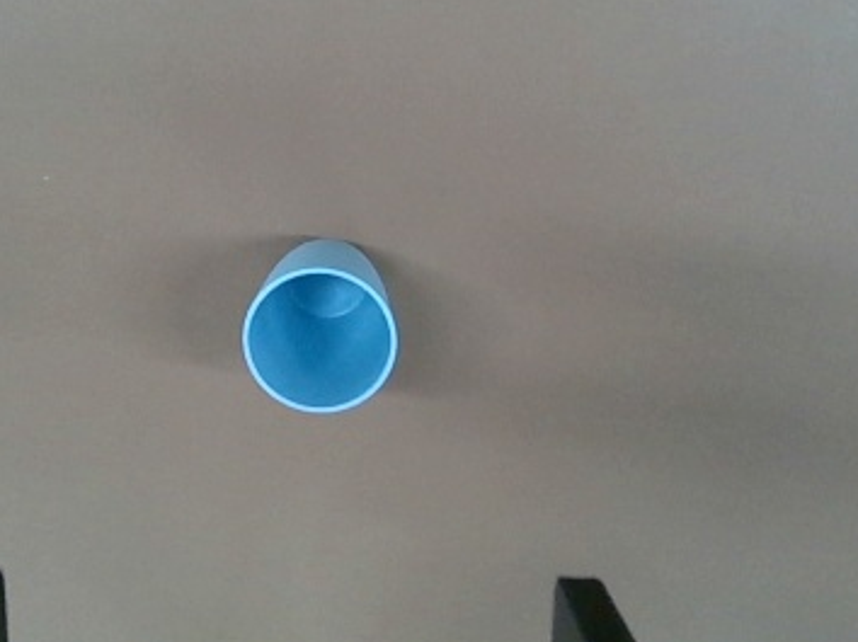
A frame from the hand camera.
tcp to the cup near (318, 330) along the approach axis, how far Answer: 15.7 inches in the pointing direction.
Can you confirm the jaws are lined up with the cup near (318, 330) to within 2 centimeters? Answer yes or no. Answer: No
